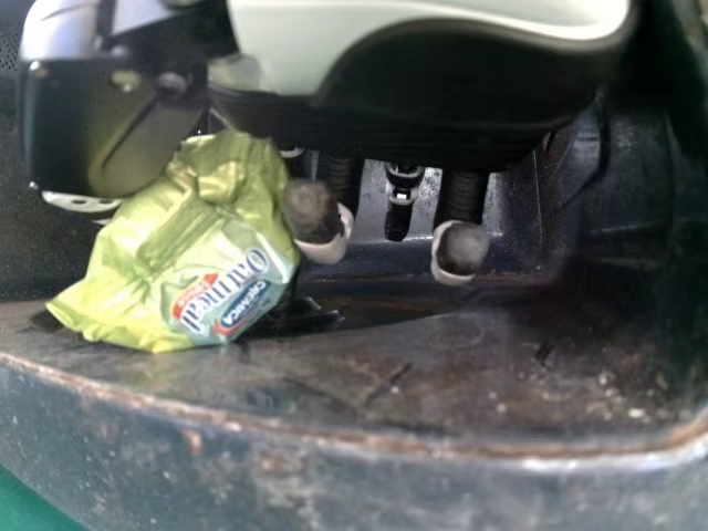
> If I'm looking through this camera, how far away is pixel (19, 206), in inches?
It's roughly 8.5 inches from the lens.
